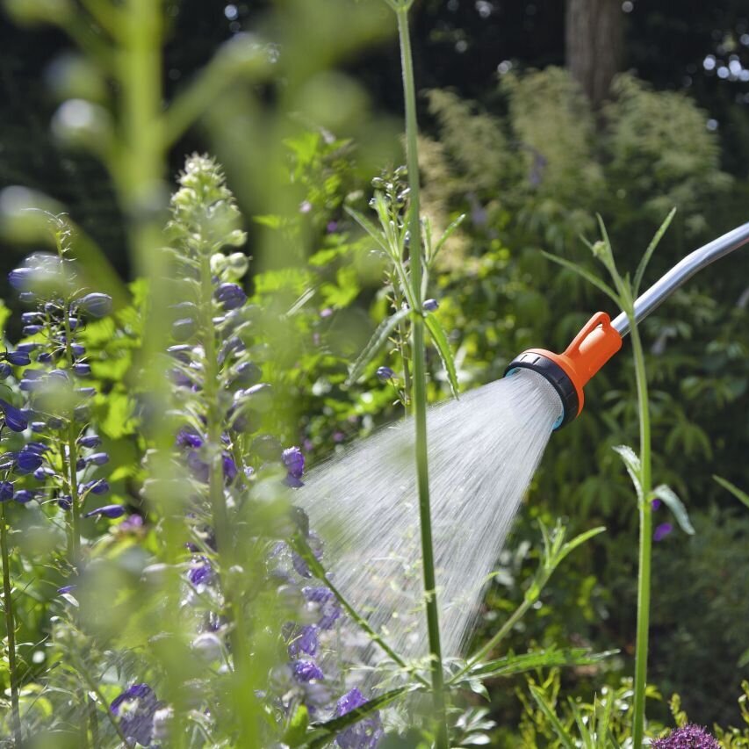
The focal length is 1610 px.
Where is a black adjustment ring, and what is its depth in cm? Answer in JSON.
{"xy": [550, 378], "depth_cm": 138.1}
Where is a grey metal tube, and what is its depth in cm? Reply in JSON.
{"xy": [709, 257], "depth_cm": 154.1}
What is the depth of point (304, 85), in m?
0.834
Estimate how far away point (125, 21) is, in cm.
85.1
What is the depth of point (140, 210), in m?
0.844
